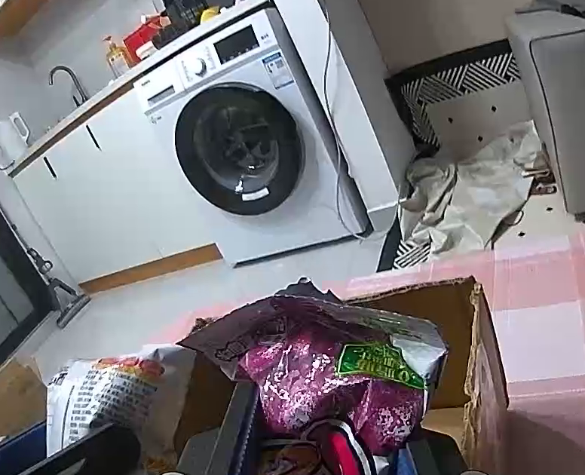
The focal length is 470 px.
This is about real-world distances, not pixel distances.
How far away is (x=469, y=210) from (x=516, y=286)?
50.36 inches

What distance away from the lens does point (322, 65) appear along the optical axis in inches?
62.27

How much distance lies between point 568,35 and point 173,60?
136.9cm

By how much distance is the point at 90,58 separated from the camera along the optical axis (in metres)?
2.438

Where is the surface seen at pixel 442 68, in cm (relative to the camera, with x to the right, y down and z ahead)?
(65.5, -77.2, 191.0)

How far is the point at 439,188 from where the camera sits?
1791mm

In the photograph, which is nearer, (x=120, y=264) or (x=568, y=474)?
(x=568, y=474)

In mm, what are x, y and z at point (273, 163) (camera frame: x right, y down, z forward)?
(-75, -284, 1779)

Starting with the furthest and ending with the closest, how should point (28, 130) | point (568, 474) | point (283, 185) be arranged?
point (28, 130), point (283, 185), point (568, 474)

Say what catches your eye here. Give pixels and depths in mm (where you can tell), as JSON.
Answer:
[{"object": "cardboard box", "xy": [479, 365]}, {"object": "purple snack bag", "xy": [342, 387], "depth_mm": 106}, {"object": "white bag", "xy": [117, 387]}]

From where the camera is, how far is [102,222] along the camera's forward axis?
239.5 cm

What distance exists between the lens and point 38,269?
2.597 metres

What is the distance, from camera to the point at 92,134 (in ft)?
6.919

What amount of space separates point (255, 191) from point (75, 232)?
1.343 m

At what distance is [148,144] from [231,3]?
0.730 metres

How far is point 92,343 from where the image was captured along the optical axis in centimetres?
213.2

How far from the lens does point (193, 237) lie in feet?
7.367

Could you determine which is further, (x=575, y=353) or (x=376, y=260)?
(x=376, y=260)
